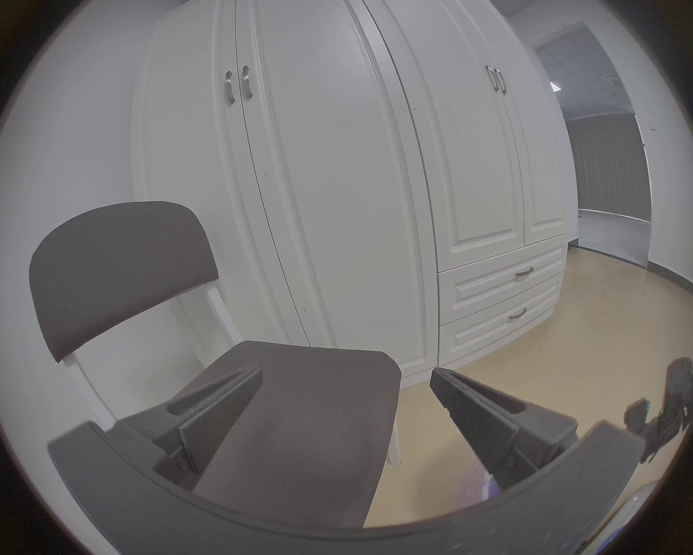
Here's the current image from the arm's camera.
Q: How far does the camera sit from the spot at 208,305 (cm)? Leave out the unit.
A: 44.4
Q: Along the viewing direction, how far away is the spot at 319,249 (cm)? Leave out the unit.
A: 44.1
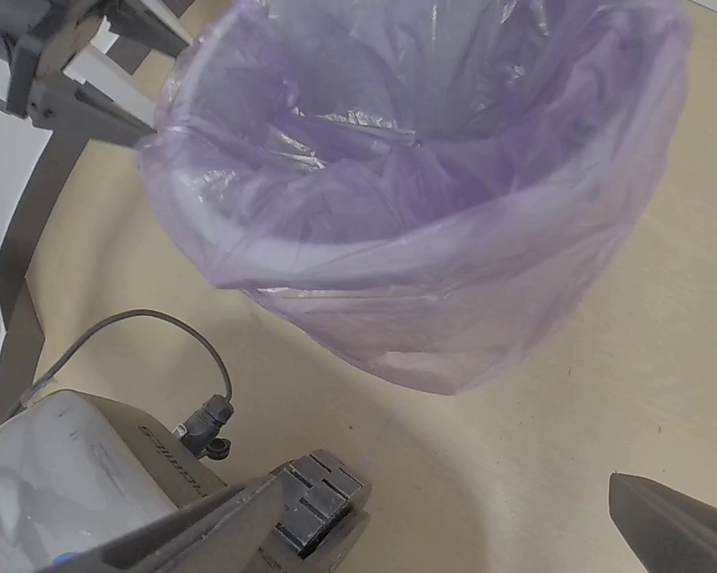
Q: How far does the camera sit from the spot at 313,32 (cm)? Leave out the unit.
A: 19.9
Q: Along the viewing direction, how far away is the spot at 544,431 (cm)? Leave out the unit.
A: 26.8
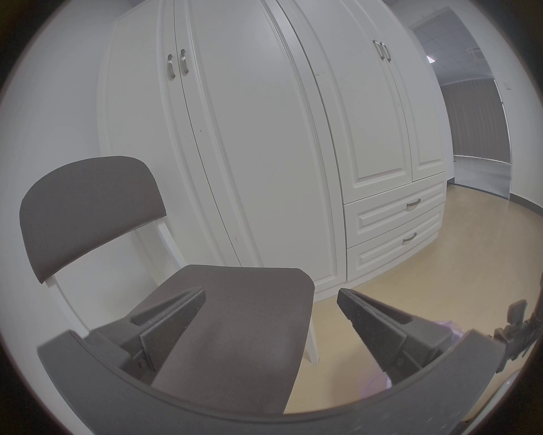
Q: How far does the camera sit from the spot at 157,159 (cm)? Leave out the unit.
A: 36.4
Q: Along the viewing direction, how far away is the spot at 299,151 (cm)? Leave out the unit.
A: 40.8
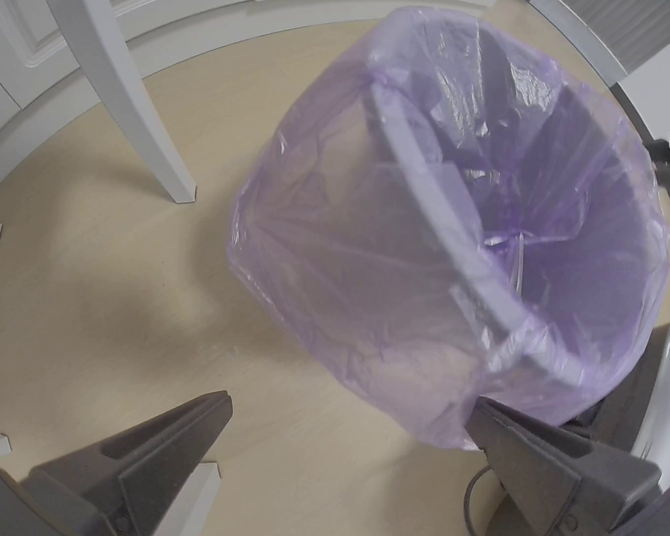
Q: How far does the camera sit from the spot at 461,490 (cm)? Leave out the unit.
A: 26.4
Q: Along the viewing direction, how far away is the spot at 146,388 (cm)? Leave out the unit.
A: 23.1
